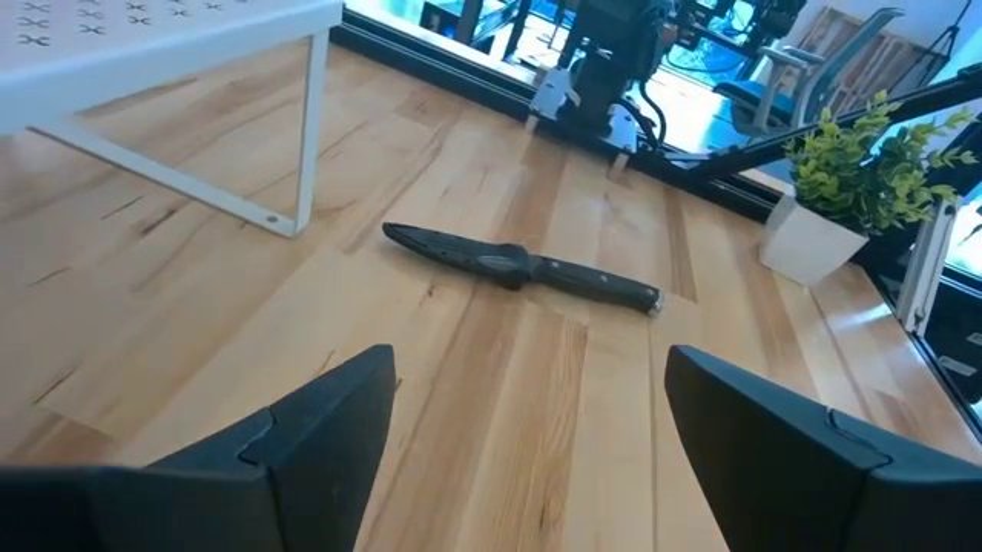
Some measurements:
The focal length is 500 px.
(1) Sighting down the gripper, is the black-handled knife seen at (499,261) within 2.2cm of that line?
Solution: no
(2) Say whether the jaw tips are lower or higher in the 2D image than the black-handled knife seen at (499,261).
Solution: lower
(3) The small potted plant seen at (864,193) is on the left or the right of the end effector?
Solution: right
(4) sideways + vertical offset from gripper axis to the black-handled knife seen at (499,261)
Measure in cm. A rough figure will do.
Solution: 1 to the left and 4 down
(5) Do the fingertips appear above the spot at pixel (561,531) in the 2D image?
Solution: yes
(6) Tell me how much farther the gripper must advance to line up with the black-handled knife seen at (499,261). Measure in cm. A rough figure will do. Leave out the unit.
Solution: 21
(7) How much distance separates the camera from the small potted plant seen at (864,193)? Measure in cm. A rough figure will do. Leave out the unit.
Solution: 41
